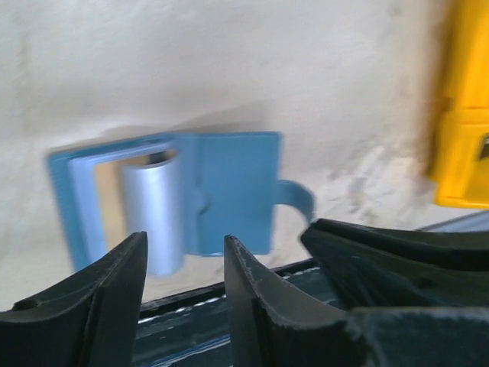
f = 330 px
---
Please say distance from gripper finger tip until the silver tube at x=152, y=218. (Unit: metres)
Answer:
About 0.077 m
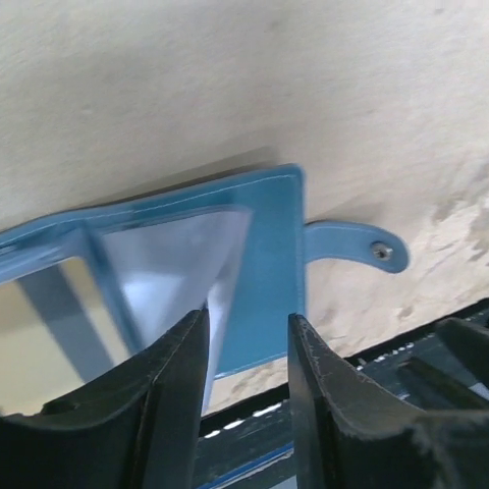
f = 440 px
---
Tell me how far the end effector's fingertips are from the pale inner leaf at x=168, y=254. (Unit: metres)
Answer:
About 0.038 m
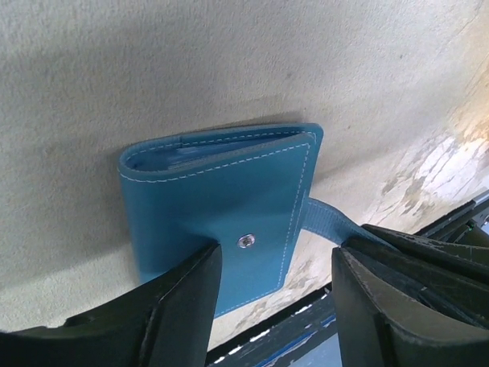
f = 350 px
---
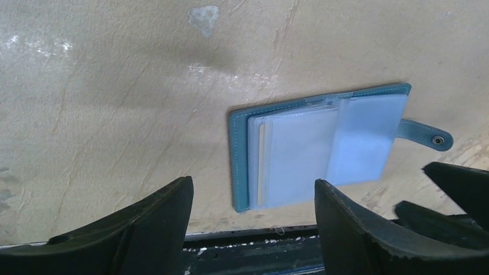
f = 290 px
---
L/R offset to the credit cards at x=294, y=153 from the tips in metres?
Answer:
Right 0.029 m
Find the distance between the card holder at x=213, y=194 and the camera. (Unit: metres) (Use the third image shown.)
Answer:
About 0.124 m
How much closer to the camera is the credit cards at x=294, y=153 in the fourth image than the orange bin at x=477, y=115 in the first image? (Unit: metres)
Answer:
0.096 m
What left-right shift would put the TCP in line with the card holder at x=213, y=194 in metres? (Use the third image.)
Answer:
Left 0.021 m
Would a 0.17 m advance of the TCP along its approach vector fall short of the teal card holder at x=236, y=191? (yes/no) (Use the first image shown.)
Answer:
No
